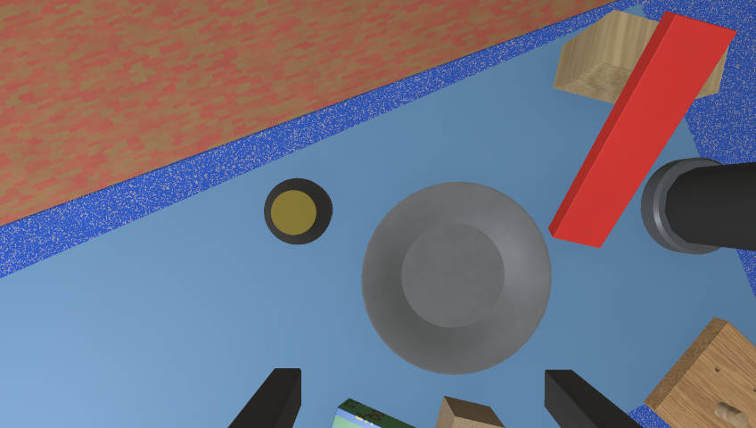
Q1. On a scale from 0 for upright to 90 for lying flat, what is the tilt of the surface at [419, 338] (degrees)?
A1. 64

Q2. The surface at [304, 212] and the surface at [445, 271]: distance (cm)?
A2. 16.3

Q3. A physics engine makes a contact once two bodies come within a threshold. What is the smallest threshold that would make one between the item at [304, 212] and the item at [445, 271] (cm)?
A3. 3.7

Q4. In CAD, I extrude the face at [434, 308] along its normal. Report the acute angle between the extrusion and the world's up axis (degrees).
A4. 0

